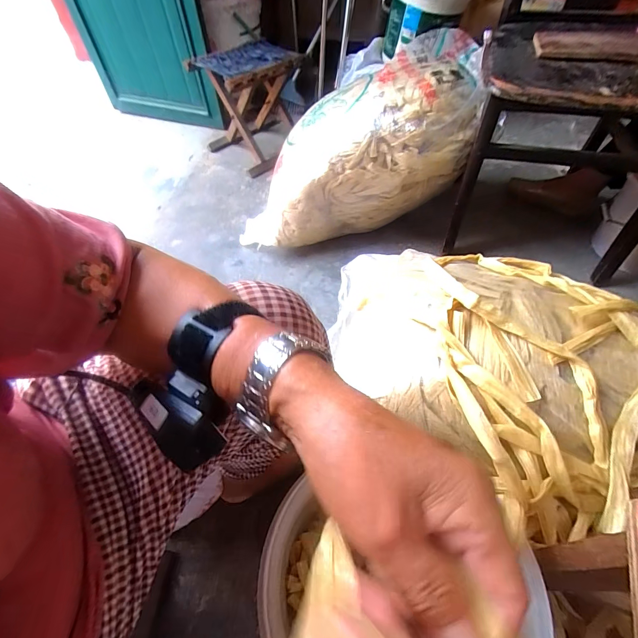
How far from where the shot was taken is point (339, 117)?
0.836 m

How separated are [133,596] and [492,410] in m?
0.430

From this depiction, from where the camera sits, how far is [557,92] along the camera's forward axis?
584mm

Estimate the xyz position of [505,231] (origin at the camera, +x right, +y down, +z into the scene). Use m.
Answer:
(0.539, -0.251, 1.027)

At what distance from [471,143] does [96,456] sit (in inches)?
33.36

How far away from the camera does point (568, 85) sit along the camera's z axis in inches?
24.38

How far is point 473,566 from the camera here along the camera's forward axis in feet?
0.464

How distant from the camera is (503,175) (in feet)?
4.165

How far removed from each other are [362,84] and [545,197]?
68.4cm

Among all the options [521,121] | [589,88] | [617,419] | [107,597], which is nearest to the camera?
[107,597]

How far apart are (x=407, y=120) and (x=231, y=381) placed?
0.744 meters

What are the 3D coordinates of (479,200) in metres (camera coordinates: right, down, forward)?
(0.490, -0.360, 1.085)

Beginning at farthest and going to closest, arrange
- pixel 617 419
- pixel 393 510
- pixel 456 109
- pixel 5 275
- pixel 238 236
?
1. pixel 238 236
2. pixel 456 109
3. pixel 617 419
4. pixel 5 275
5. pixel 393 510

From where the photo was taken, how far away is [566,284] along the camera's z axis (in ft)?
1.841

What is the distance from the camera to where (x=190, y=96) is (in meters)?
1.344

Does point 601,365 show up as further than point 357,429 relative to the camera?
Yes

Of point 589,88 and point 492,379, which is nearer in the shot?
point 492,379

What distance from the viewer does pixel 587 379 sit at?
0.463 m

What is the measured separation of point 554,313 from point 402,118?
1.624ft

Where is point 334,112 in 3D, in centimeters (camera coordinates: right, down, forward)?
(3.6, -48.8, 84.3)

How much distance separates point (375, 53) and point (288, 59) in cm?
47.6

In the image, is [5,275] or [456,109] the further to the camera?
[456,109]

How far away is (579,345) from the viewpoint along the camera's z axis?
1.612ft
